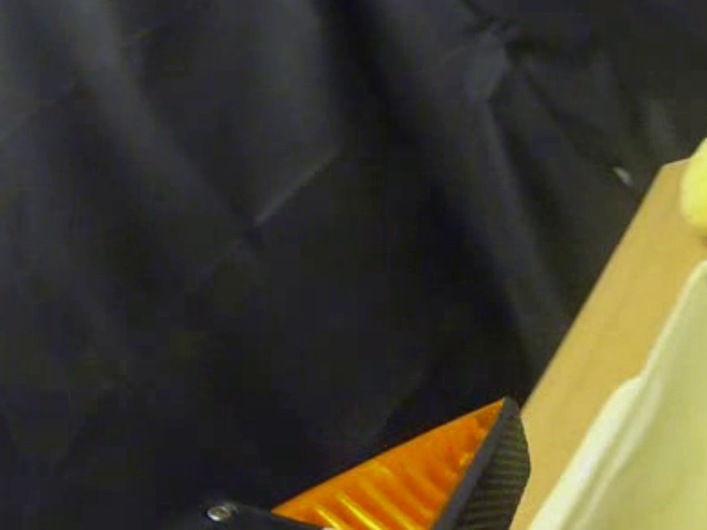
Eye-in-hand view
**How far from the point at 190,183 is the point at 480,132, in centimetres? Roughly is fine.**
The vector from the point at 480,132 to the point at 190,183 has a length of 52 centimetres.

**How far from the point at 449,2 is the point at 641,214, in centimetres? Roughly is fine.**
The vector from the point at 641,214 to the point at 449,2 has a length of 59 centimetres.

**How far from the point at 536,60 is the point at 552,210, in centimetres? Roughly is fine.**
The vector from the point at 552,210 to the point at 536,60 has a length of 32 centimetres.

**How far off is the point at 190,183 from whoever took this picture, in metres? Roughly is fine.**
Looking through the camera, the point at 190,183 is about 0.88 metres away.

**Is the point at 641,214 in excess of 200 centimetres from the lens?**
no

